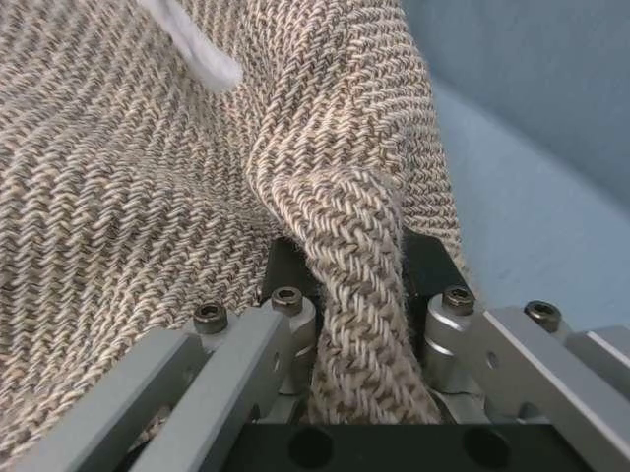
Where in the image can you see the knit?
(359, 285)

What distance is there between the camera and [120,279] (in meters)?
0.16

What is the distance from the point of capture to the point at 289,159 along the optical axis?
0.15 m

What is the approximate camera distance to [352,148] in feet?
0.51

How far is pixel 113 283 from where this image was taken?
158mm
